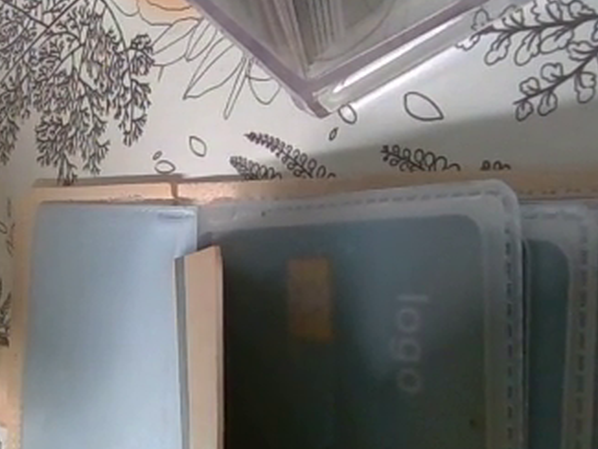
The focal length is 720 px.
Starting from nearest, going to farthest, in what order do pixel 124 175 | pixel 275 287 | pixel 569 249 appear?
pixel 569 249 < pixel 275 287 < pixel 124 175

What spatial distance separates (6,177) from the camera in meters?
0.186

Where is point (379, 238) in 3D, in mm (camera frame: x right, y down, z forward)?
(11, 2, 103)

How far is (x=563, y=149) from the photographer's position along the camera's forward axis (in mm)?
94

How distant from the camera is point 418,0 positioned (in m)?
0.107

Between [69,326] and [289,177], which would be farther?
[69,326]

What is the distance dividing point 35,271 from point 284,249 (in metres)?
0.085

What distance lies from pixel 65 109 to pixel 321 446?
10.5cm

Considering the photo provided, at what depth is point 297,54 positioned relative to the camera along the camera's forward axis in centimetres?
10.9

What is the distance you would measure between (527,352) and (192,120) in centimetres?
7.7

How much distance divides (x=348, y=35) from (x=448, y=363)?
5.3 cm

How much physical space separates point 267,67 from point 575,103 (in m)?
0.042

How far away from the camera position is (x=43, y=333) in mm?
170

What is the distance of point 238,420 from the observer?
117mm

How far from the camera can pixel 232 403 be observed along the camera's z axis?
11.8 centimetres

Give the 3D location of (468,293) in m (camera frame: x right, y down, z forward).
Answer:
(0.021, 0.009, 0.093)

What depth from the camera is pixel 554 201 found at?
0.308ft

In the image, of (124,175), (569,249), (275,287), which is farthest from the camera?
(124,175)

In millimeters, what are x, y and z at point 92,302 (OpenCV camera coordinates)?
(-46, 17, 155)

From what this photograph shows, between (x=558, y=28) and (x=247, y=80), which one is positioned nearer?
(x=558, y=28)

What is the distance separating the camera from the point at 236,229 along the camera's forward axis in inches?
4.93

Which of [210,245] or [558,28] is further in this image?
[210,245]

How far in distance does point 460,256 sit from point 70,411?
106 mm
